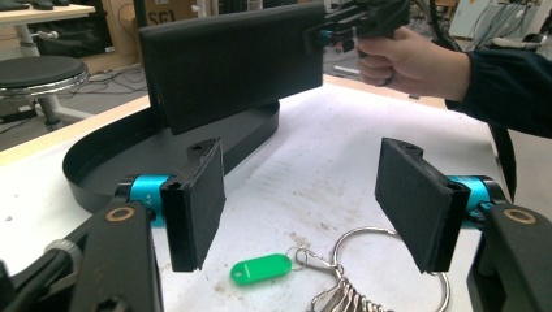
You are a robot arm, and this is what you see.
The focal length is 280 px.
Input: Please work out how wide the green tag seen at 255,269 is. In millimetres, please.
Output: approx. 18 mm
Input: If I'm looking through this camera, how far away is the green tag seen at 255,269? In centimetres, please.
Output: approx. 21.6 cm
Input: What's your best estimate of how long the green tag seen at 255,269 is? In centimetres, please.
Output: approx. 4.7 cm
